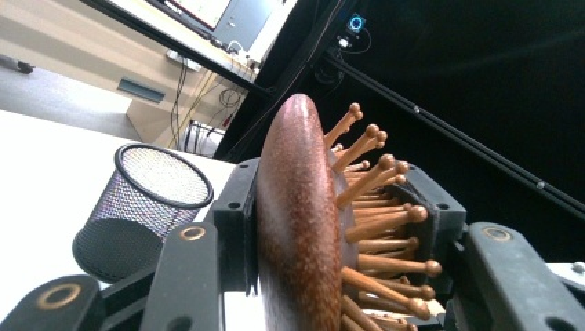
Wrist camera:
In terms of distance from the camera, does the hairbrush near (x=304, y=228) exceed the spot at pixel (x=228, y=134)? no
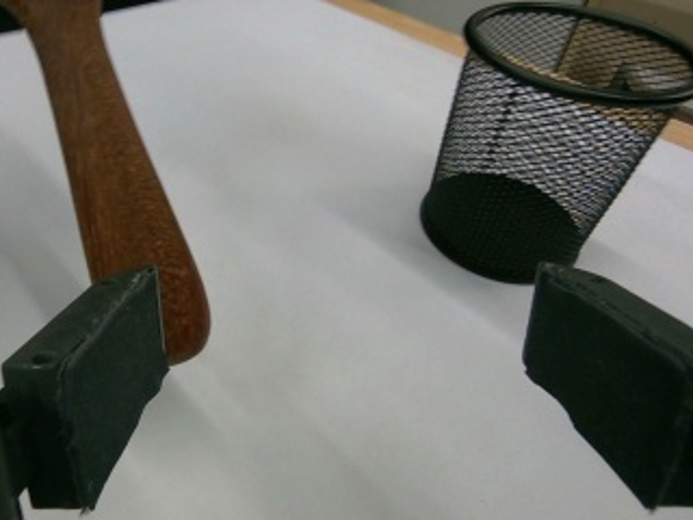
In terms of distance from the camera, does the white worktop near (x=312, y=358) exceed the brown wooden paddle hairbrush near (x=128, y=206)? yes
